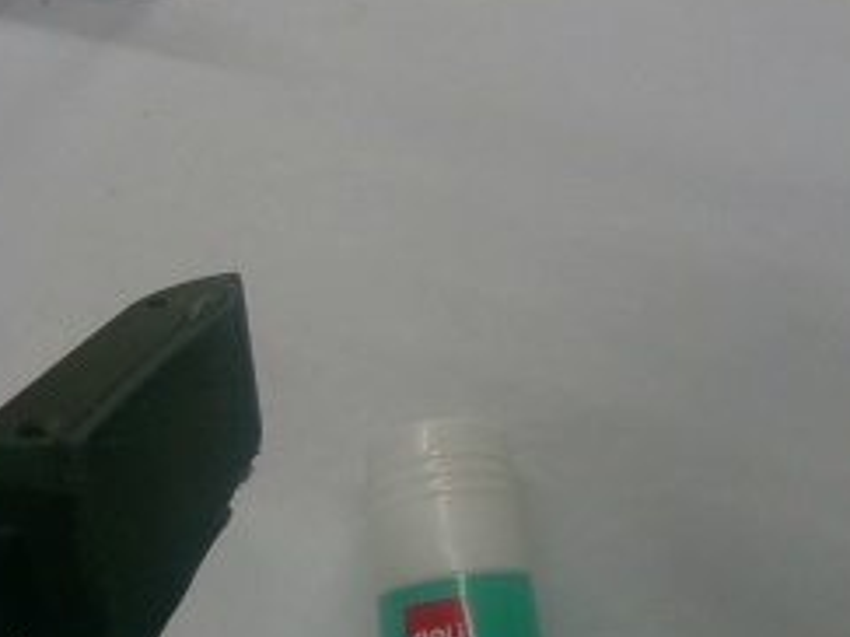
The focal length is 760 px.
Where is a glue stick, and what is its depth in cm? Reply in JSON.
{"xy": [456, 607], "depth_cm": 11.1}
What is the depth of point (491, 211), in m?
0.177
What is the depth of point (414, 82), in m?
0.198
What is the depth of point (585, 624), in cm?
13.3
